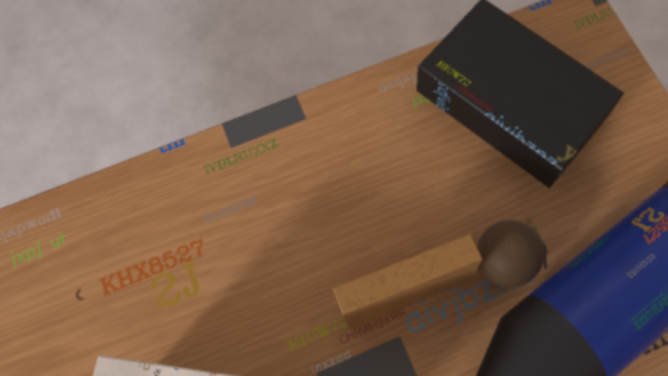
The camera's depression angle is 69 degrees.
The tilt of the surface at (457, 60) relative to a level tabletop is 0 degrees.
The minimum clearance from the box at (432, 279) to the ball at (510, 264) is 5 millimetres.
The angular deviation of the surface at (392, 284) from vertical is 89 degrees.
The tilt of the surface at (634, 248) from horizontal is 28 degrees.
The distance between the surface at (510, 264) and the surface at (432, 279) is 54 millimetres.
